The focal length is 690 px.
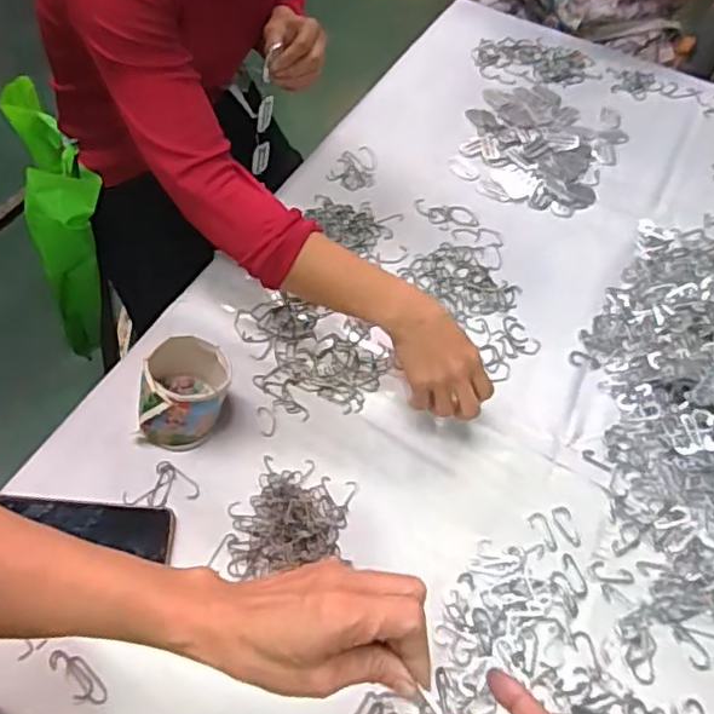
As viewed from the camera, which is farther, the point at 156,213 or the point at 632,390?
the point at 156,213

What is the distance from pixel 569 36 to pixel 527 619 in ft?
3.32

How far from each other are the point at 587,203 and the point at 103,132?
2.145 feet

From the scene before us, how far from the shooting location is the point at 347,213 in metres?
0.89

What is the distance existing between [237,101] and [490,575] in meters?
0.66

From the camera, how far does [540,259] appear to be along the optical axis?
2.926 feet

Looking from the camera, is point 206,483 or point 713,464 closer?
point 206,483

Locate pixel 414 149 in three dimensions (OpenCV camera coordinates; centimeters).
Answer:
(7.8, -30.1, 97.6)

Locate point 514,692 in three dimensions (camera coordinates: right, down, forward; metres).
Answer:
(0.077, 0.168, 0.386)

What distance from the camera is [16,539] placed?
38.1cm

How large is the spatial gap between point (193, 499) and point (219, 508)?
0.03 m

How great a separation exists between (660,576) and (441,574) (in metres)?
0.20

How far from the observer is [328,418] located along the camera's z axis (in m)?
0.72

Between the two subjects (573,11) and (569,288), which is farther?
(573,11)

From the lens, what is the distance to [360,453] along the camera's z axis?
2.321 feet

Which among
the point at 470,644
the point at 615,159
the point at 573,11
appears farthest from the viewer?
the point at 573,11

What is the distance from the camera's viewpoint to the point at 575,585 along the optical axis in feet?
2.20

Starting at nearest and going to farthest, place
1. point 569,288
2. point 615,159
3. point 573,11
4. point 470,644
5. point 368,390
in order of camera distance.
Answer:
1. point 470,644
2. point 368,390
3. point 569,288
4. point 615,159
5. point 573,11

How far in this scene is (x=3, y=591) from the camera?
1.207ft

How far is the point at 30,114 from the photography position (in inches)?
34.93

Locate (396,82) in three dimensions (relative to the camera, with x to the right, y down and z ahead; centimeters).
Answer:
(5.9, -44.2, 107.5)

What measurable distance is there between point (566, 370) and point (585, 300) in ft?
0.35

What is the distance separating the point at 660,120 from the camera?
111.7 cm
